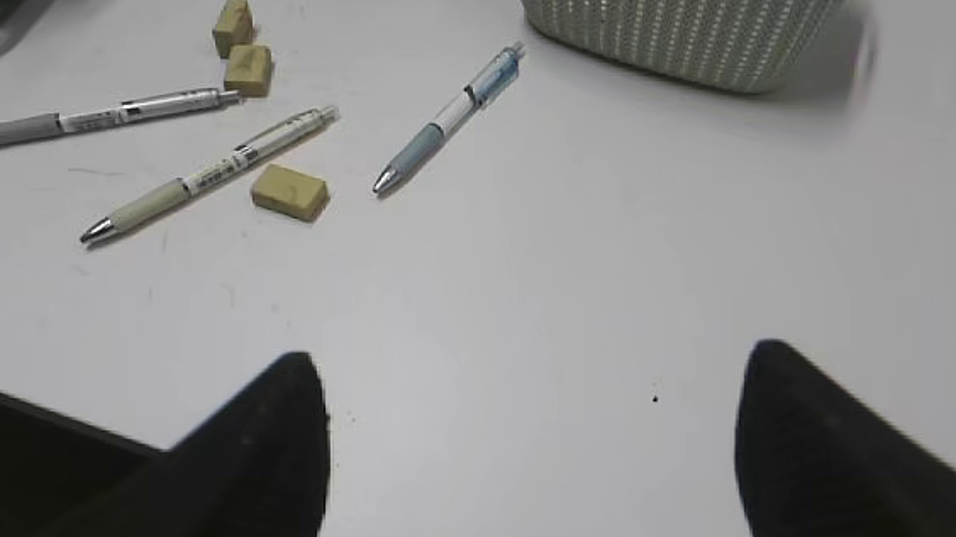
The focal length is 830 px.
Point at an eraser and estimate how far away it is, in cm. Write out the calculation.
Position in the image: (289, 192)
Edges: (256, 181), (325, 204)
Size in the image = √((325 - 256)² + (204 - 181)²) = 73 px
True size ≈ 3.6 cm
Depth = focal length × true size / size in the image = 830 × 3.6 / 73 = 40.9 cm
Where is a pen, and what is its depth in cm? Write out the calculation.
Position in the image: (182, 190)
Edges: (83, 242), (336, 108)
Size in the image = √((336 - 83)² + (242 - 108)²) = 286 px
True size ≈ 14.5 cm
Depth = focal length × true size / size in the image = 830 × 14.5 / 286 = 42.1 cm
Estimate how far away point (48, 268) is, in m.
0.399
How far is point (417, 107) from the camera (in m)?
0.484
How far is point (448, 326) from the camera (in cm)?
39.4
